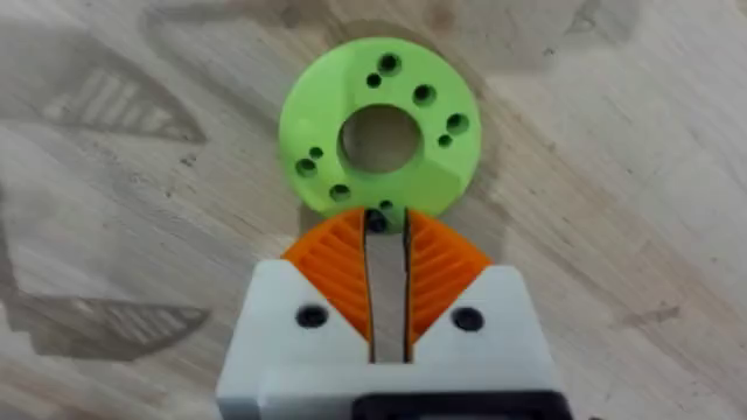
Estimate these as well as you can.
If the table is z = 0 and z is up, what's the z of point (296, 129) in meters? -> Measured up from the table, point (296, 129) is at 0.038m.
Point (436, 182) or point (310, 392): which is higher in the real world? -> Of point (436, 182) and point (310, 392), point (310, 392) is higher.
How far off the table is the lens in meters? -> The lens's height over the table is 0.202m.
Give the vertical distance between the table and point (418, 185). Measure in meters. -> Measured up from the table, point (418, 185) is at 0.034m.
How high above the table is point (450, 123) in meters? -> Relative to the table, the height of point (450, 123) is 0.035m.
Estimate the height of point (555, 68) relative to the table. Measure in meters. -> Point (555, 68) is 0.000m above the table.
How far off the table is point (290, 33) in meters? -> Point (290, 33) is 0.000m above the table.
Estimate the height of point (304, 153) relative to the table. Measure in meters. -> Point (304, 153) is 0.040m above the table.
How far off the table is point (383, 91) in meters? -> Point (383, 91) is 0.041m above the table.
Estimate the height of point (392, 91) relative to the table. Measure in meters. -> Relative to the table, the height of point (392, 91) is 0.040m.
